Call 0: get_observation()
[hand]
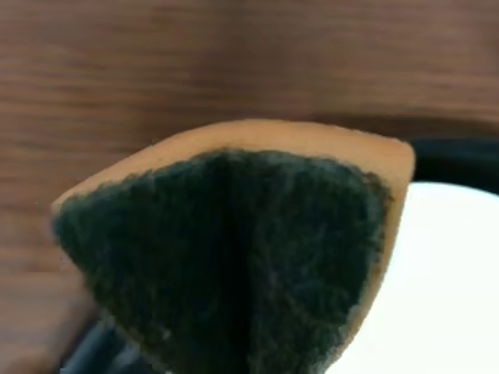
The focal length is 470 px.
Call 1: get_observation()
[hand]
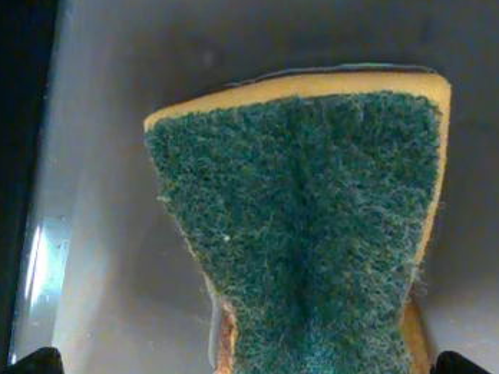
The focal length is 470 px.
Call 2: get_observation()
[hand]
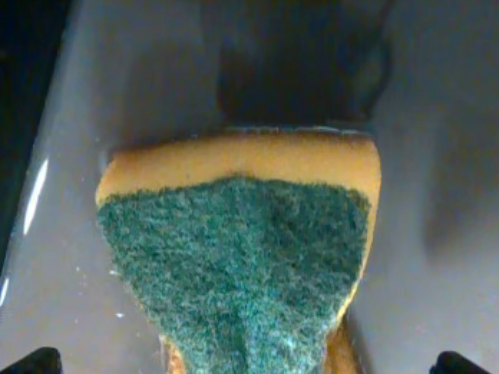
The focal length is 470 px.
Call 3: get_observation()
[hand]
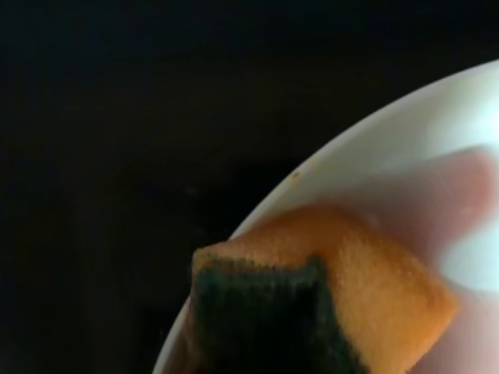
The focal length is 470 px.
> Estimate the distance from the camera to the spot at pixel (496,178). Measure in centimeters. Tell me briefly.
The depth is 9.2 cm.
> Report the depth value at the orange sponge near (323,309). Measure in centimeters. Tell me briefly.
I'd estimate 8.7 cm.
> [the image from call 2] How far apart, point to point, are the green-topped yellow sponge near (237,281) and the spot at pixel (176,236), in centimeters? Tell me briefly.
Roughly 1.5 cm.
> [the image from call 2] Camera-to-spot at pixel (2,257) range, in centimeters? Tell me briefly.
It's about 11.7 cm away.
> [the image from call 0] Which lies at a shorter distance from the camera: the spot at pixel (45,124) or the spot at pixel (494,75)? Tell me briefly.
That would be the spot at pixel (45,124).
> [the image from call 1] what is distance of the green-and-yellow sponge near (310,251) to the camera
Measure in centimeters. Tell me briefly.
It's roughly 8.7 cm from the lens.
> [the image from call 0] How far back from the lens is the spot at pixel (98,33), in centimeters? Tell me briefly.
It's about 19.8 cm away.
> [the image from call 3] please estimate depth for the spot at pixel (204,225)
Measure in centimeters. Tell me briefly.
Roughly 10.4 cm from the viewpoint.
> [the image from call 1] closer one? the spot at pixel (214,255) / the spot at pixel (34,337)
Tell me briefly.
The spot at pixel (214,255) sits closer.
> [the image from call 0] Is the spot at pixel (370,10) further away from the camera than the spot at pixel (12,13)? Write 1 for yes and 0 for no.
1
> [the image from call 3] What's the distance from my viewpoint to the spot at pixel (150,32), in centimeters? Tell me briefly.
It's roughly 10.6 cm from the lens.
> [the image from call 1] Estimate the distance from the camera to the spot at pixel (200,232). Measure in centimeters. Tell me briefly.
Depth: 8.9 cm.
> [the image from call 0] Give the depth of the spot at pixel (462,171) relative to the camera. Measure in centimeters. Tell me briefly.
20.1 cm or so.
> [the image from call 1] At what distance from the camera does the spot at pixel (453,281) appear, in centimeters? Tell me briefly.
Estimated at 10.7 cm.
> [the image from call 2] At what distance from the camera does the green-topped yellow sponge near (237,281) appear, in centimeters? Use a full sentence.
The camera is 9.0 cm from the green-topped yellow sponge near (237,281).
